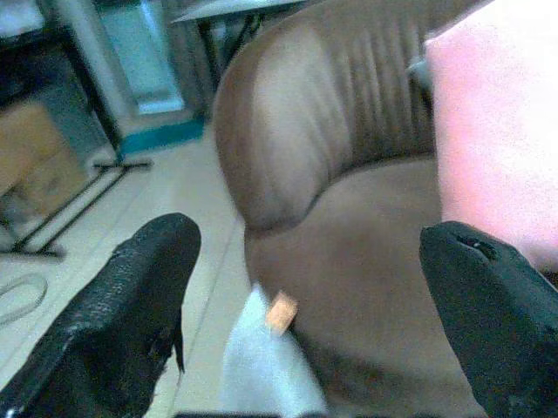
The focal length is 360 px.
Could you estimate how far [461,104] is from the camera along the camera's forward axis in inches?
19.29

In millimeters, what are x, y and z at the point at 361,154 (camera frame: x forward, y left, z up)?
(826, -180, 128)

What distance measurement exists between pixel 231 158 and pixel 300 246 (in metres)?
0.201

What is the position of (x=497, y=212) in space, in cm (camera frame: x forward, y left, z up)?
(45.0, -27.2, -0.4)

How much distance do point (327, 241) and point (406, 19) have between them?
20.07 inches

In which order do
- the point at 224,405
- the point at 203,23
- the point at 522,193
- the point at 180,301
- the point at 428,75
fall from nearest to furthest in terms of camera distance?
the point at 180,301
the point at 522,193
the point at 224,405
the point at 428,75
the point at 203,23

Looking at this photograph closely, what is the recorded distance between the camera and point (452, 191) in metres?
0.505

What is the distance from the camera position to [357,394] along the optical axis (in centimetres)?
57.9

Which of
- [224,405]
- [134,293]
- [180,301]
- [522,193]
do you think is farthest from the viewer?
[224,405]

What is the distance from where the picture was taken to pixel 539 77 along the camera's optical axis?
0.418 meters

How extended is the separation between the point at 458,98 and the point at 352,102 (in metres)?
0.300

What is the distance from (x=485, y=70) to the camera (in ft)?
1.523

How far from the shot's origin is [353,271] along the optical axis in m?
0.565

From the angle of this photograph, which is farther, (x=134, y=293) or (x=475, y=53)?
(x=475, y=53)

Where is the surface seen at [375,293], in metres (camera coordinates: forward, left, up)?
(0.526, -0.135, -0.124)

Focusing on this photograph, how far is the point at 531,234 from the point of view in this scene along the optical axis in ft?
1.402

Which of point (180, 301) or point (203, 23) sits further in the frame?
point (203, 23)

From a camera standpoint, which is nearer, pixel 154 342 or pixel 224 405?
pixel 154 342

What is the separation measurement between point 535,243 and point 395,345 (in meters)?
0.216

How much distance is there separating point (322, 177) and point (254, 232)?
0.195 meters

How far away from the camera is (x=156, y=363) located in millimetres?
71

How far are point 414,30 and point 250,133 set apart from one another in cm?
44.0

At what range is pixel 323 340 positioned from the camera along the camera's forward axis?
0.519 meters
